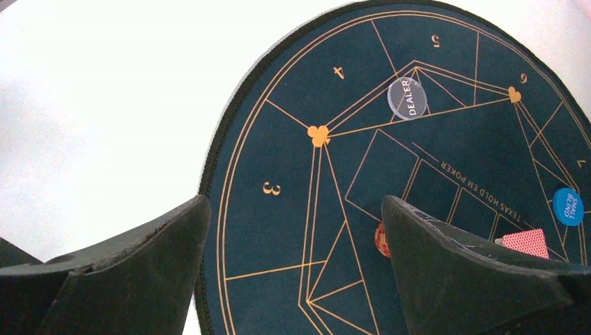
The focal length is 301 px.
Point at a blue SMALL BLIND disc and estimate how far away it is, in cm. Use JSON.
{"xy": [568, 207], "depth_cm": 39.3}
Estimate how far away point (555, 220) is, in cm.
38.8
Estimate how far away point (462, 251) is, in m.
0.081
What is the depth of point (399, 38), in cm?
35.7
